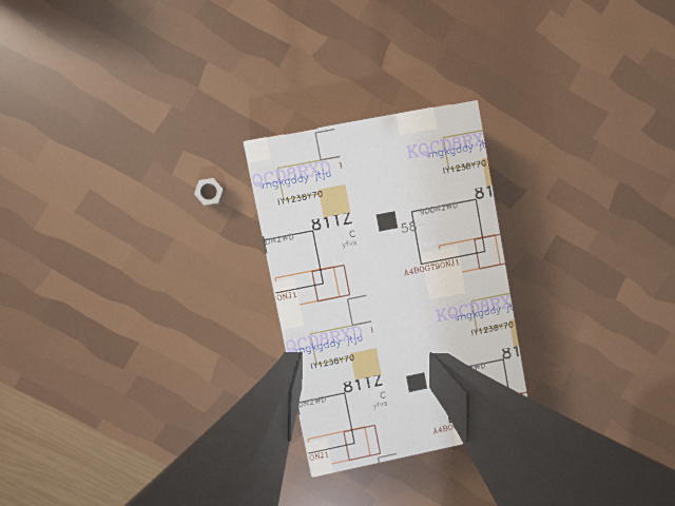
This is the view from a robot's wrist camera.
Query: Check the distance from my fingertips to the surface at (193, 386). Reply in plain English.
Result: 17 cm from the fingertips.
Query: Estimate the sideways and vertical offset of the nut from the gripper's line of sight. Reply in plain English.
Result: Needs 10 cm left and 8 cm up to point at the nut.
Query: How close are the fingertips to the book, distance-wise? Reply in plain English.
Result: Close to 10 cm.
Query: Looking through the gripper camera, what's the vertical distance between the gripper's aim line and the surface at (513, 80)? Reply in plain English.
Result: Nudge it 16 cm up.
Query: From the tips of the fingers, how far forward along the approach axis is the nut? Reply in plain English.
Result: Close to 12 cm.
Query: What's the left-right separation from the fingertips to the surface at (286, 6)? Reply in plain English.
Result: Just about 4 cm left.
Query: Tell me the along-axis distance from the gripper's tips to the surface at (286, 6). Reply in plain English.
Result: Approximately 12 cm.
